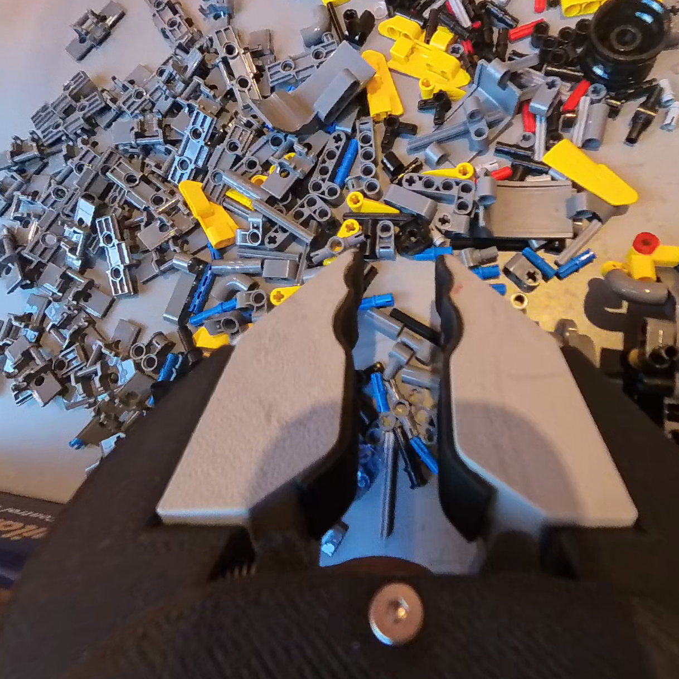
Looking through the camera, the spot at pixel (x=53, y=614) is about 6.2 centimetres away.
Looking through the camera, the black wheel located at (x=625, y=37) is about 15.7 centimetres away.
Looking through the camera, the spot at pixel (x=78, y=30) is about 25.0 centimetres away.
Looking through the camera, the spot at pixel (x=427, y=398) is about 18.0 centimetres away.
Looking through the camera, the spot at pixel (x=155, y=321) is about 22.4 centimetres away.
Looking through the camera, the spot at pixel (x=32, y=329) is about 23.7 centimetres away.
